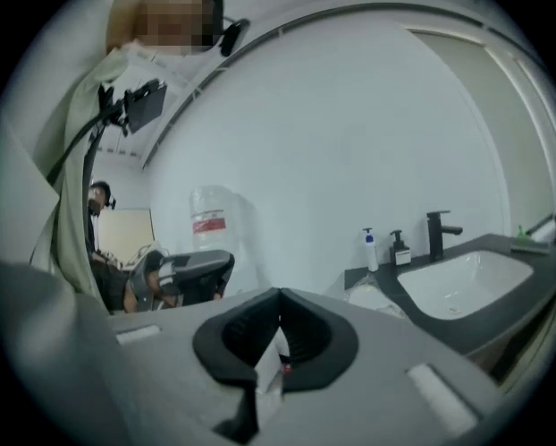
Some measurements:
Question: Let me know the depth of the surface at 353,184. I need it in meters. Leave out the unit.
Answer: 0.53

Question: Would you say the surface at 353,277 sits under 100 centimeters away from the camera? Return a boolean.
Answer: true

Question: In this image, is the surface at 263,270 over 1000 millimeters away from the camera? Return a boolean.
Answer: false

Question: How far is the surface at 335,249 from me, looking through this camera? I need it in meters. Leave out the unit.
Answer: 0.57

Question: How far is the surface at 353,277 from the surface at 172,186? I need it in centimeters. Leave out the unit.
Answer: 185

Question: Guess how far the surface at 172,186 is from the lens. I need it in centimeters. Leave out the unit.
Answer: 130

